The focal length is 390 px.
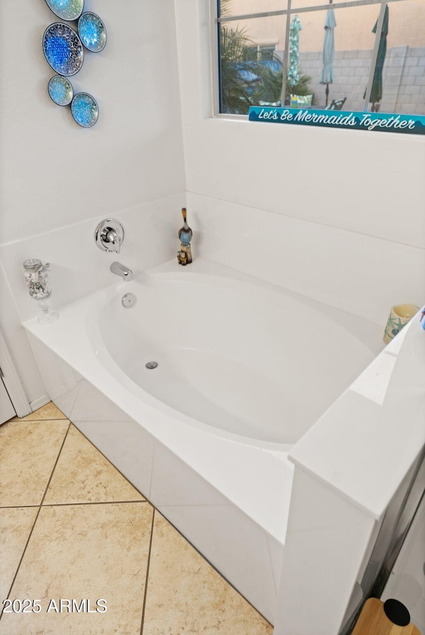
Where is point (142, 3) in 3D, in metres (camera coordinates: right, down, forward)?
(-0.28, -1.27, 1.60)

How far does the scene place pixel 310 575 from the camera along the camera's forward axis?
77 cm

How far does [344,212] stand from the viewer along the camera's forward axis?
5.01ft

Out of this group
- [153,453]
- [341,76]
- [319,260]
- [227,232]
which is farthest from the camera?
[341,76]

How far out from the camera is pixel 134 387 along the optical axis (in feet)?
4.41

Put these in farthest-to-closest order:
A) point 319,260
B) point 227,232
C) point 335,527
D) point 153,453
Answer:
point 227,232 > point 319,260 > point 153,453 > point 335,527

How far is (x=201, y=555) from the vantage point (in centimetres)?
134

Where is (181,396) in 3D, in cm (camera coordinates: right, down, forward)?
(-14, 37, 185)

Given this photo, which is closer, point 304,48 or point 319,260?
point 319,260

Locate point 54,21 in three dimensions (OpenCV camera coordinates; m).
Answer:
(-0.56, -1.04, 1.38)

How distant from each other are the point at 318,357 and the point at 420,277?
0.50 meters

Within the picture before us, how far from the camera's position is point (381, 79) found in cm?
179

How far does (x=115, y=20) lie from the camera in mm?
1543

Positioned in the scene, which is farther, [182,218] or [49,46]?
[182,218]

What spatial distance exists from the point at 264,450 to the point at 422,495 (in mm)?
427

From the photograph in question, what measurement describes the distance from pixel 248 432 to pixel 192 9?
180 centimetres

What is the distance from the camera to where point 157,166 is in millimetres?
1927

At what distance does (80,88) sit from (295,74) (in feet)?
5.31

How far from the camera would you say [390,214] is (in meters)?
1.41

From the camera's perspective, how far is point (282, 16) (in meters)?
1.62

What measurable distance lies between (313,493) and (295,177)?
4.29ft

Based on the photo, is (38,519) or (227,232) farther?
(227,232)

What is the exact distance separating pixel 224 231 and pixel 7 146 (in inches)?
39.4
